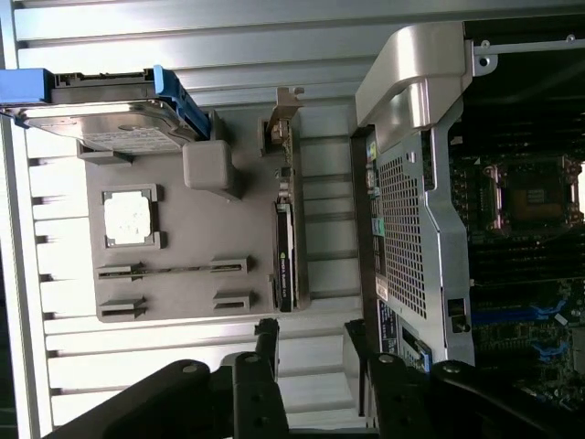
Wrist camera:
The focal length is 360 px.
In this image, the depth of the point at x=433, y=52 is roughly 20.1 cm.
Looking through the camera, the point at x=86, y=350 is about 37.1 cm away.
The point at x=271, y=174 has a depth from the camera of 36.5 cm.
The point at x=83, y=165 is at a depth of 36.6 cm.
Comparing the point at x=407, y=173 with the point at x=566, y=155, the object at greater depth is the point at x=566, y=155.
